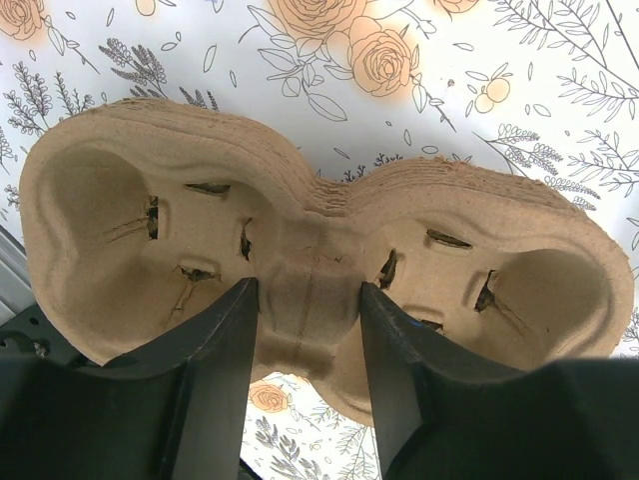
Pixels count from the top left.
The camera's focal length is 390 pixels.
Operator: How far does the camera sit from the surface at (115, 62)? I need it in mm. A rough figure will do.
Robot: 185 mm
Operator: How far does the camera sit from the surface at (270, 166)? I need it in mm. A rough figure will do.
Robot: 124 mm
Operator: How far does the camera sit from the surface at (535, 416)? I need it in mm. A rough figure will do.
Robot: 37 mm
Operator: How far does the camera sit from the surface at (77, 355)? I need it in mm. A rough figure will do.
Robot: 274 mm
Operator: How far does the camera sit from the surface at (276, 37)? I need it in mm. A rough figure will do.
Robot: 172 mm
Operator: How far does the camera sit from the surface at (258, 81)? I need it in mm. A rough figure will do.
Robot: 181 mm
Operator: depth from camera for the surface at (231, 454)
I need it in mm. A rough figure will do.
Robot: 100 mm
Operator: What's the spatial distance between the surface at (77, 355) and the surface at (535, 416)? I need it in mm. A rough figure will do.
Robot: 308 mm
